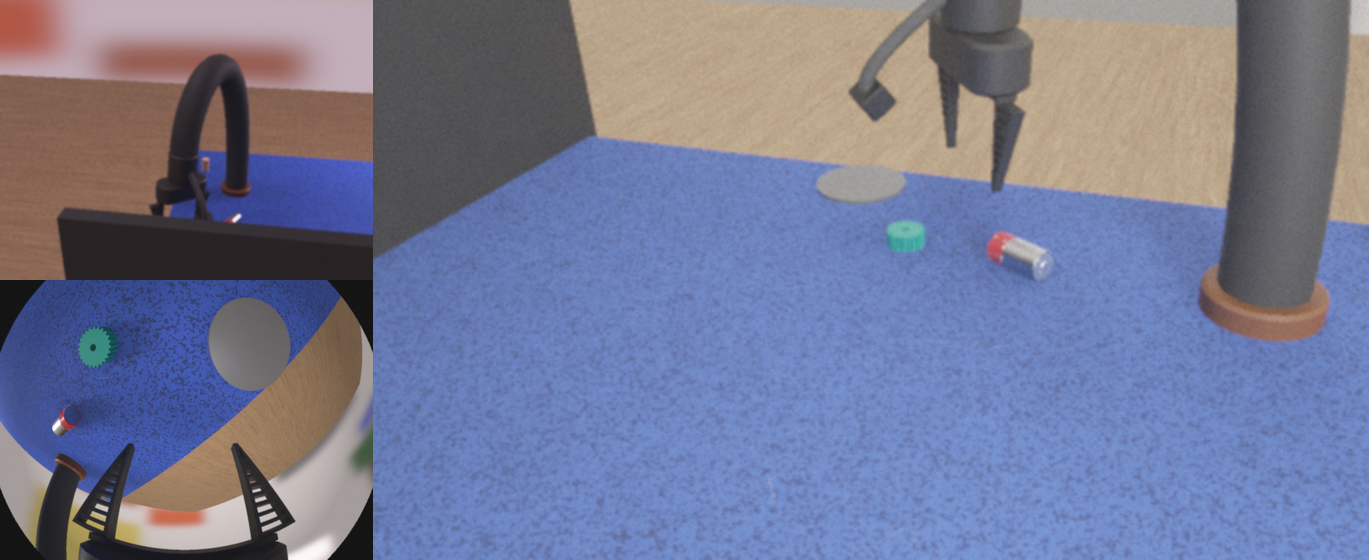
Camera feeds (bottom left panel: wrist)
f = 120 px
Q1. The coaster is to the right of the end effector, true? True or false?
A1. true

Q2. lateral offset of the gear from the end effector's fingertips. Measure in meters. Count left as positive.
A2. 0.06

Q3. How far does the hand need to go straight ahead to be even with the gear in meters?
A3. 0.01

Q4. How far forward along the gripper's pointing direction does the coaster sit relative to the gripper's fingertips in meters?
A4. 0.03

